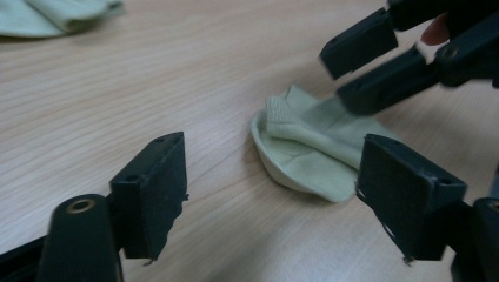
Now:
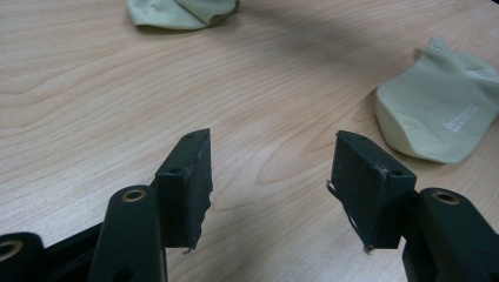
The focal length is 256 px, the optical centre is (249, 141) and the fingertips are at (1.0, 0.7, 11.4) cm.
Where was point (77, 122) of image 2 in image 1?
out of view
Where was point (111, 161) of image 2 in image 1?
out of view
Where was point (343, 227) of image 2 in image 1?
out of view
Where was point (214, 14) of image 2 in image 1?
[68, 19]
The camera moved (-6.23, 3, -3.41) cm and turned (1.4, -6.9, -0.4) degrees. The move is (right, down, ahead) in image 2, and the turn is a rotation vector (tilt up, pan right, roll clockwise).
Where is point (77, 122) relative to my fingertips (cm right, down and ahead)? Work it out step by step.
Same point in image 1: out of view, so can't triangulate
Depth by eye ≈ 13.9 cm
Right of the camera ≈ -9.5 cm
Down from the camera ≈ -1.0 cm
Offset = (right, down, depth) - fingertips = (-9.5, -1.0, 13.9) - (1.0, 0.7, 11.4) = (-10.5, -1.7, 2.5) cm
Would the fingertips close on that exact spot? no
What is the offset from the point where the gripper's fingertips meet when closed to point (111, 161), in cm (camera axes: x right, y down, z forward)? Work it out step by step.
Same point in image 1: out of view, so can't triangulate
Depth by eye ≈ 13.0 cm
Right of the camera = (x - centre x) * depth / focal length = (111 - 249) * 13.0 / 256 = -7.0 cm
Down from the camera = (y - centre y) * depth / focal length = (161 - 141) * 13.0 / 256 = 1.0 cm
Offset = (right, down, depth) - fingertips = (-7.0, 1.0, 13.0) - (1.0, 0.7, 11.4) = (-8.0, 0.3, 1.6) cm
Would the fingertips close on that exact spot? no
